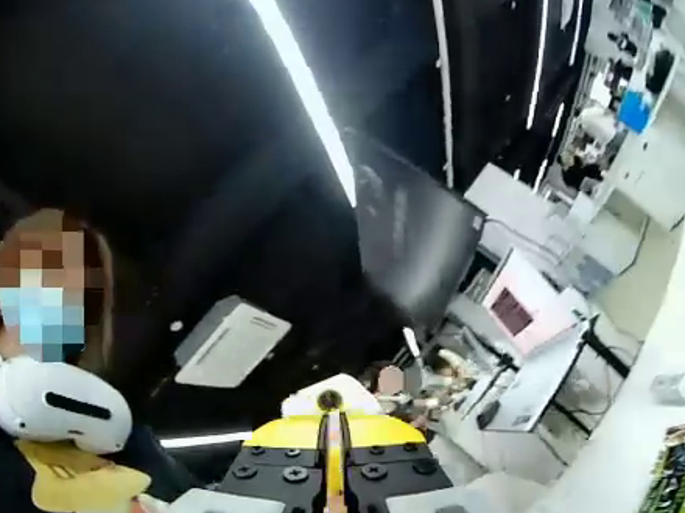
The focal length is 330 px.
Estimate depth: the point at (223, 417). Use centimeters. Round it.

403cm

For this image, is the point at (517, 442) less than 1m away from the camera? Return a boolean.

False

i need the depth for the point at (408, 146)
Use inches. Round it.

132in

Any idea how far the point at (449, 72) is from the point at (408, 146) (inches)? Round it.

38in

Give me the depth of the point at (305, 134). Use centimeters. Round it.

239cm

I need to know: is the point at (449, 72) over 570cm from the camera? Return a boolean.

False

